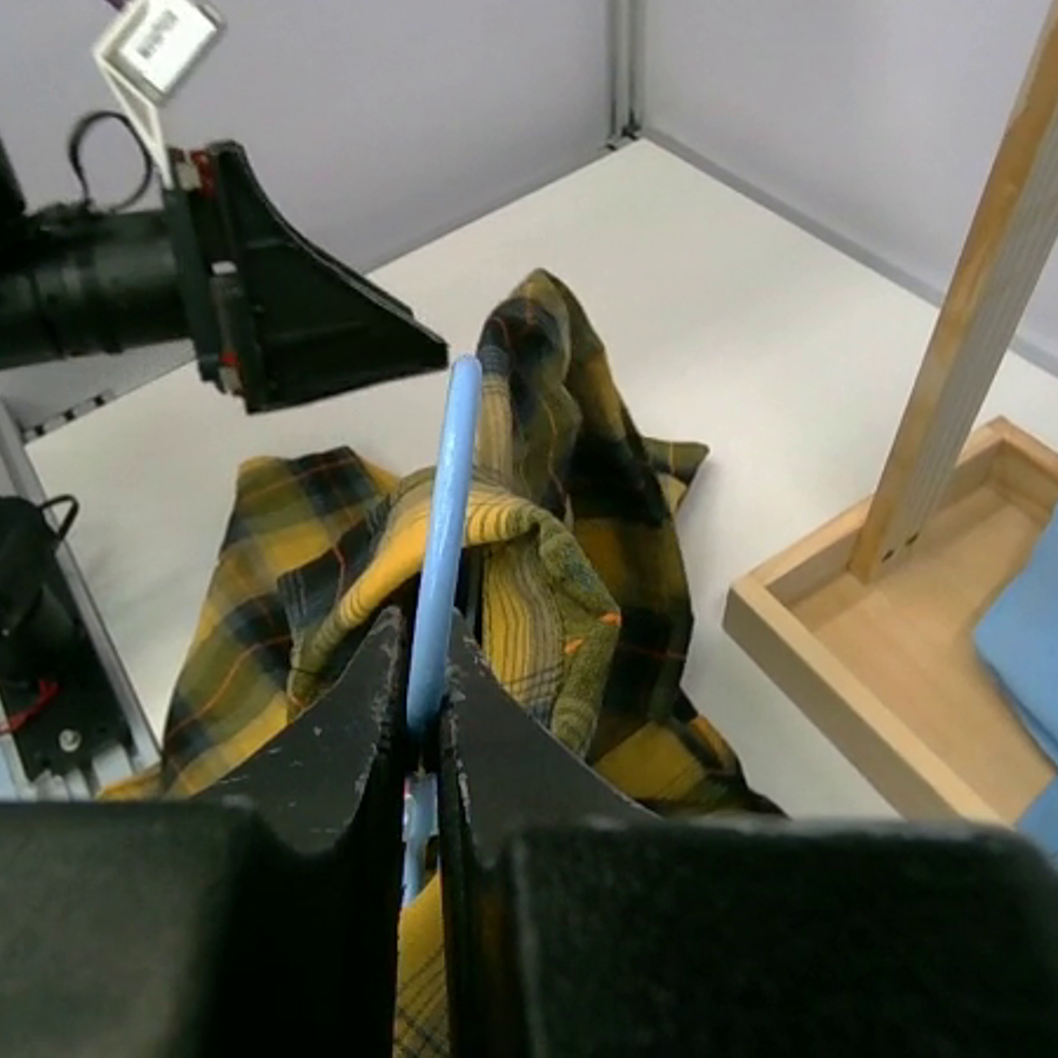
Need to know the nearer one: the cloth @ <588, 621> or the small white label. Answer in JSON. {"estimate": "cloth"}
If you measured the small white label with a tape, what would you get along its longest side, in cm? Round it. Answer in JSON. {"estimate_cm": 3}
